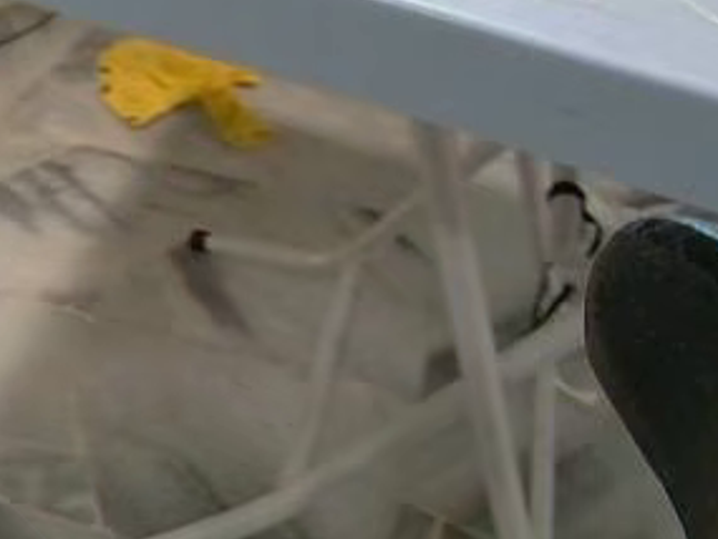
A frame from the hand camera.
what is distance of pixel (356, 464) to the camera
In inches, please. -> The depth is 32.3 inches.
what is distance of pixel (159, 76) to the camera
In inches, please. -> The depth is 55.9 inches.
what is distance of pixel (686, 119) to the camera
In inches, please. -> The depth is 13.3 inches.
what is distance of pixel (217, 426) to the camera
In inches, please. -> The depth is 41.9 inches.
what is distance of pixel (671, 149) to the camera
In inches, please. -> The depth is 13.6 inches.
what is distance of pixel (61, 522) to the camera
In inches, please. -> The depth is 37.4 inches.
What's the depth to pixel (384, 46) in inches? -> Its depth is about 13.4 inches.
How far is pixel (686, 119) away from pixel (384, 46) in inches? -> Roughly 3.9 inches in a straight line.
